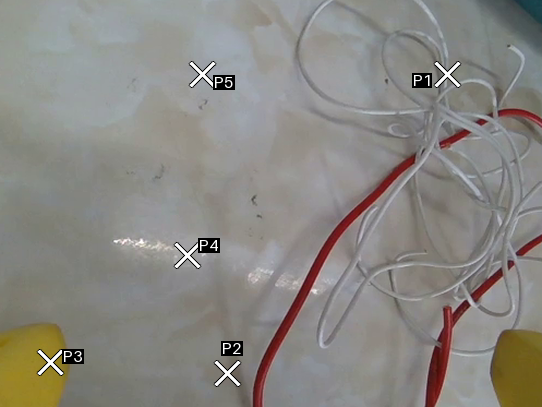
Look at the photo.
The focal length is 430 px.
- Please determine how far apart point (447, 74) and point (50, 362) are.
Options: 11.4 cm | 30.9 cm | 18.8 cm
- 18.8 cm
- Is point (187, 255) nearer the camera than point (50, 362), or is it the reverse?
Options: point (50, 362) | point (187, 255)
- point (50, 362)
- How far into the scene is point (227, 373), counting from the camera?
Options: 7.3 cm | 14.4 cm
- 14.4 cm
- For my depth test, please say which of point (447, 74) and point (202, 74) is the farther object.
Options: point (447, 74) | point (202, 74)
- point (447, 74)
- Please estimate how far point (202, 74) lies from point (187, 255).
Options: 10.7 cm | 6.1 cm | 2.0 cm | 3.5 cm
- 6.1 cm
